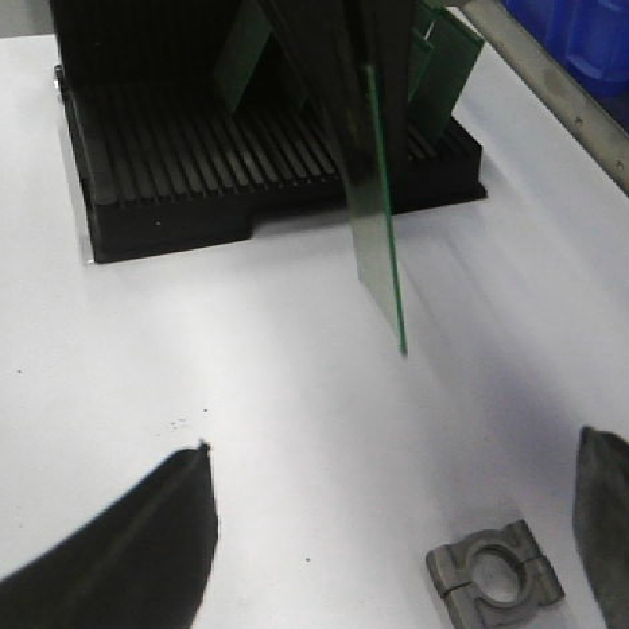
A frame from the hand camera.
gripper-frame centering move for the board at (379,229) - 0.5 cm to the left; 2.5 cm up.
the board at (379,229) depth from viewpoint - 18.9 cm.
